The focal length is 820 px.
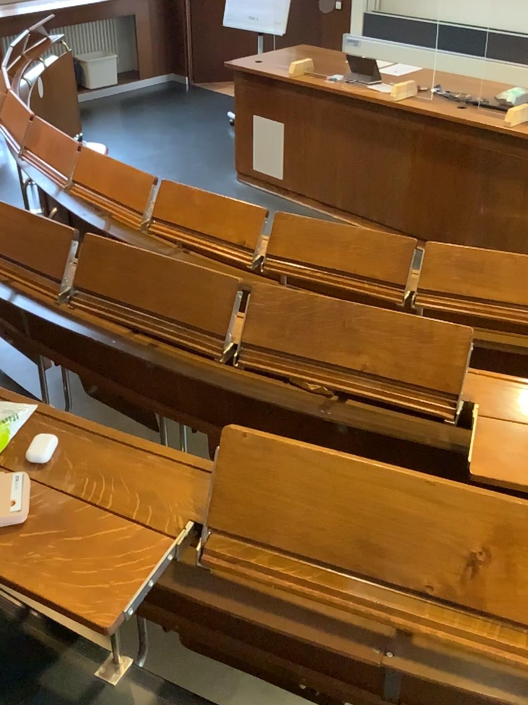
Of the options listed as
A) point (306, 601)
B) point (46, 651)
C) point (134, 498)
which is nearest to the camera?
point (306, 601)

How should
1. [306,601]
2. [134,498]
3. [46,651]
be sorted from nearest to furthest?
[306,601], [134,498], [46,651]

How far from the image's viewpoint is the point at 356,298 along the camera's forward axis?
2.83 meters

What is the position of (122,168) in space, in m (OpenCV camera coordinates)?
(-0.59, -0.77, 3.36)

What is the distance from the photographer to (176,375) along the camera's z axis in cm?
241

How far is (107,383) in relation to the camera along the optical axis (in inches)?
110

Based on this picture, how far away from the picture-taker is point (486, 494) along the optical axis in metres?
1.12

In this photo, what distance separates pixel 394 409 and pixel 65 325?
3.54 feet

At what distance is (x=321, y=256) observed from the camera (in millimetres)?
2858

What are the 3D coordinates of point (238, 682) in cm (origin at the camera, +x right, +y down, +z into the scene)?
(-7, 86, 219)

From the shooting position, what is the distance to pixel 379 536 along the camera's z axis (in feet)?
3.83

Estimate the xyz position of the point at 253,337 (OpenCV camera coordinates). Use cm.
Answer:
(-3, -4, 206)

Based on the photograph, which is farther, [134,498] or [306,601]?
[134,498]

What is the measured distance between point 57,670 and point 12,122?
3.02m

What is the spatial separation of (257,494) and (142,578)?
209mm

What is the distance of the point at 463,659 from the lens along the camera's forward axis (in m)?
1.18

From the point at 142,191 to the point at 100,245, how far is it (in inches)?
38.6

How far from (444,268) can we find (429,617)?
5.52 ft

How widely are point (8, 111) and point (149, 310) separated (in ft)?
8.16

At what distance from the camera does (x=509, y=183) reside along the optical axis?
4816mm

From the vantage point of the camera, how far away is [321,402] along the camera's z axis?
83.8 inches
